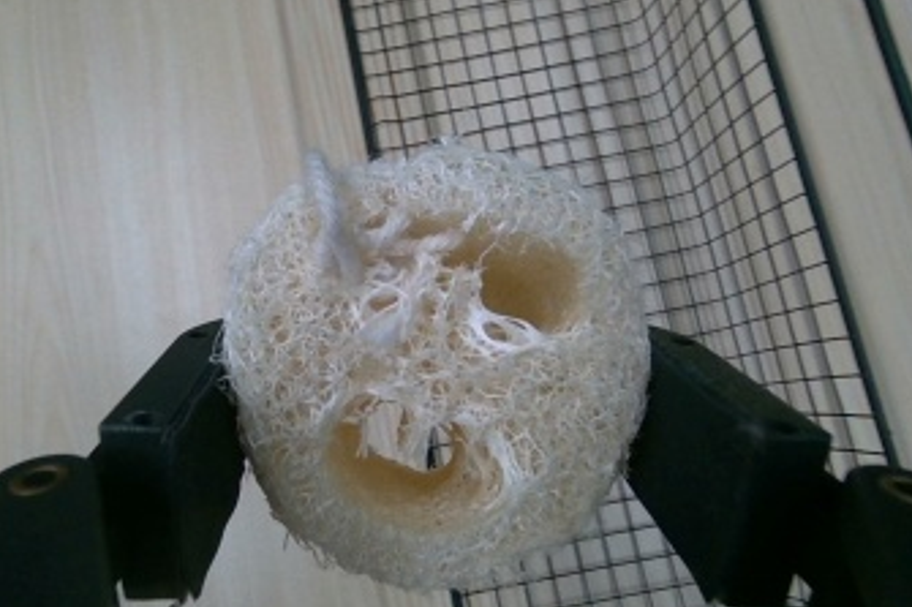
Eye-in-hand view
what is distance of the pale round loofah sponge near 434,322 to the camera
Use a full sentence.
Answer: The distance from the camera to the pale round loofah sponge near 434,322 is 7.7 cm.
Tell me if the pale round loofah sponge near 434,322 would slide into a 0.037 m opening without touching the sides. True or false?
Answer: False
